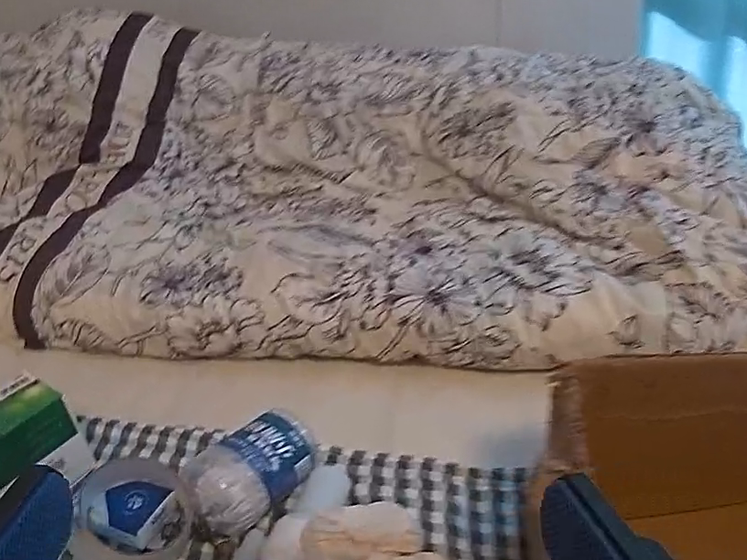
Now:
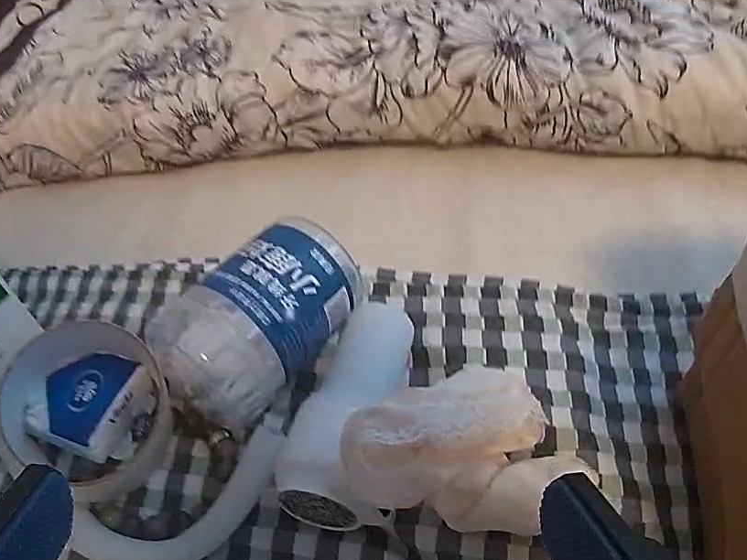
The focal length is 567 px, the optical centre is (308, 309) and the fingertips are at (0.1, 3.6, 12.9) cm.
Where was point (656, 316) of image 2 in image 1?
[515, 481]
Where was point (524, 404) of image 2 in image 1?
[409, 522]
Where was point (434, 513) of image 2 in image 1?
out of view
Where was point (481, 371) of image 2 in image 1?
[388, 504]
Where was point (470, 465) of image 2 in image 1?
[375, 552]
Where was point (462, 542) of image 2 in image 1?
out of view
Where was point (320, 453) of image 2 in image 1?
[287, 544]
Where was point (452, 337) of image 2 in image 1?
[374, 490]
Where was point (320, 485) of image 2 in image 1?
out of view
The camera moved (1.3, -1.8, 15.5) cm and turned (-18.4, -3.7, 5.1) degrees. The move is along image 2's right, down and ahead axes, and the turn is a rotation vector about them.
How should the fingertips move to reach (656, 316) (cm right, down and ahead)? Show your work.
Same point in image 1: (515, 481)
Lens distortion: too large to triangulate
Depth by eye ~ 24.0 cm
Right of the camera ~ 17.1 cm
Down from the camera ~ 0.3 cm
Offset = (right, down, depth) - fingertips = (17.1, 0.3, 24.0) - (0.1, 3.6, 12.9) = (17.0, -3.3, 11.1) cm
Is that point where the fingertips would close? no
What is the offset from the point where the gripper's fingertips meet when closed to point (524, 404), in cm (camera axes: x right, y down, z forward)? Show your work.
Same point in image 1: (409, 522)
Lens distortion: too large to triangulate
Depth by eye ~ 17.8 cm
Right of the camera ~ 7.2 cm
Down from the camera ~ 3.2 cm
Offset = (right, down, depth) - fingertips = (7.2, 3.2, 17.8) - (0.1, 3.6, 12.9) = (7.1, -0.4, 4.9) cm
Is that point where the fingertips would close? no
